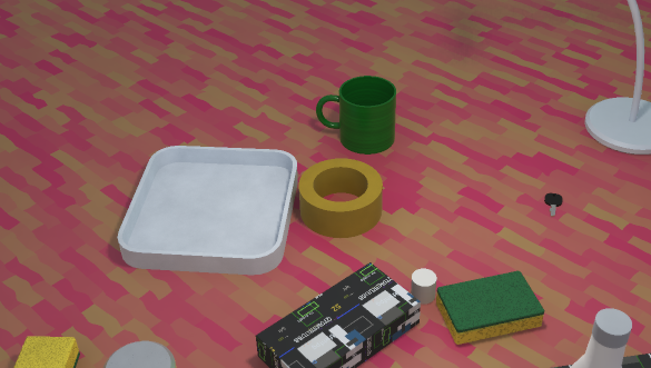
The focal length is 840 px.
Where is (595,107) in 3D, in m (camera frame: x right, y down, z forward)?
(0.429, -0.122, 1.337)

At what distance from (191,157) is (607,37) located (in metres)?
0.801

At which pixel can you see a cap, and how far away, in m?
(423,285), 1.029 m

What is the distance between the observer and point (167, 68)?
149.7 cm

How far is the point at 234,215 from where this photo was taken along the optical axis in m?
1.181

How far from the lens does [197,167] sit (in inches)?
49.90

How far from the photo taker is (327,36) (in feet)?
5.156

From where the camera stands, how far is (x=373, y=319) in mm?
978

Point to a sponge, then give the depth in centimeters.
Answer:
(489, 307), 100.4 centimeters

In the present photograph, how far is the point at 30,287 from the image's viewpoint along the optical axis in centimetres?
108.5

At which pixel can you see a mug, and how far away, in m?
(364, 121), 1.248 m

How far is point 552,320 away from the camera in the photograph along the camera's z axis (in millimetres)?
1022

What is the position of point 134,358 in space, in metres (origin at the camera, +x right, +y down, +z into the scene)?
(-0.195, 0.178, 0.852)

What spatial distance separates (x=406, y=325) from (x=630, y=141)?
50.2 centimetres

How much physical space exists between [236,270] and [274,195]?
16.1cm

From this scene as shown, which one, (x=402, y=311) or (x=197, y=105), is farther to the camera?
(x=197, y=105)

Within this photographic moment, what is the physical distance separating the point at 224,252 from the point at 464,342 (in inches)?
13.35

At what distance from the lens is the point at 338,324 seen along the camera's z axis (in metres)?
0.974

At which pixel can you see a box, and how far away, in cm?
(337,331), 96.5 cm
